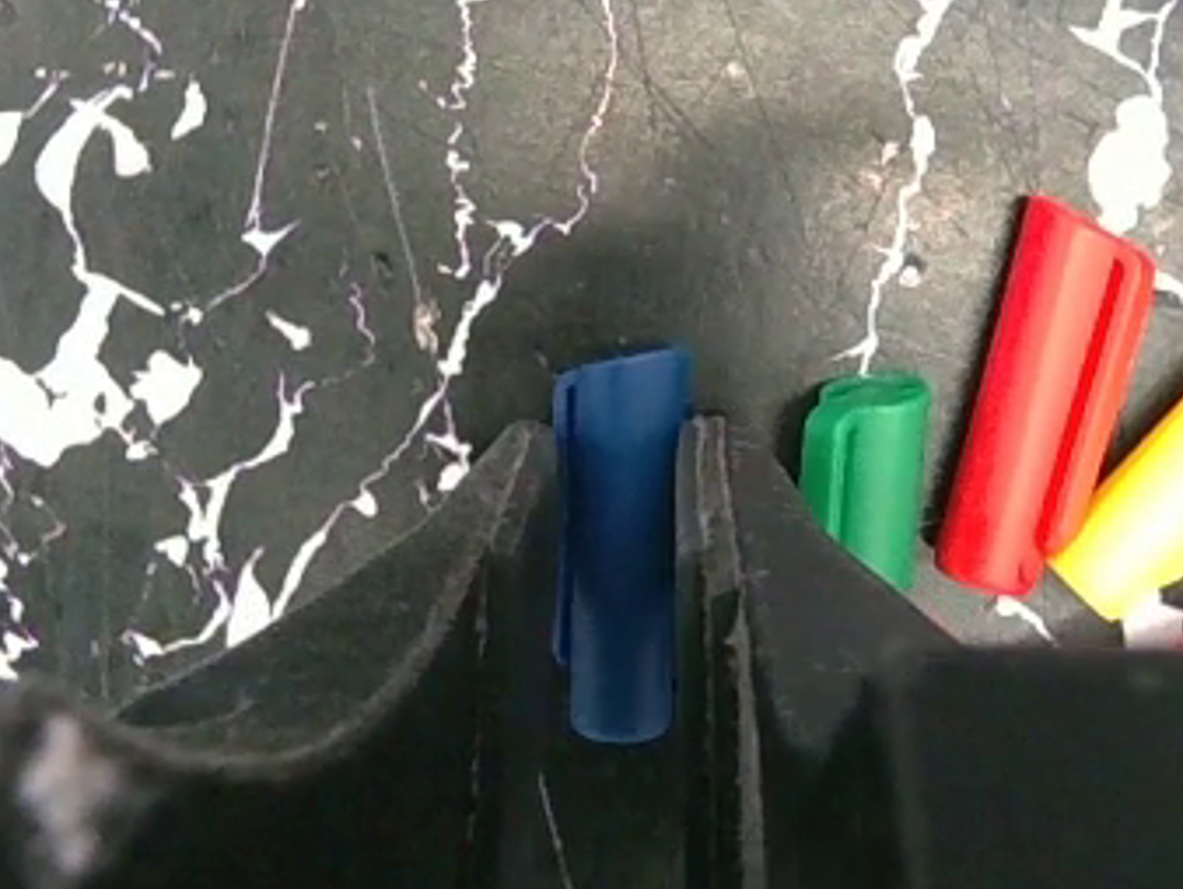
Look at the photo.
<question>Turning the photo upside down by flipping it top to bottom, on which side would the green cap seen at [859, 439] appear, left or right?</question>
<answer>right</answer>
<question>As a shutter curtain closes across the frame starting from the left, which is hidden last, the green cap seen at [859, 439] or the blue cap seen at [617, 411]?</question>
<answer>the green cap</answer>
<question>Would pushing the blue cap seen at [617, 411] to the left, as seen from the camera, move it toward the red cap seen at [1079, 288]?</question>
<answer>no</answer>
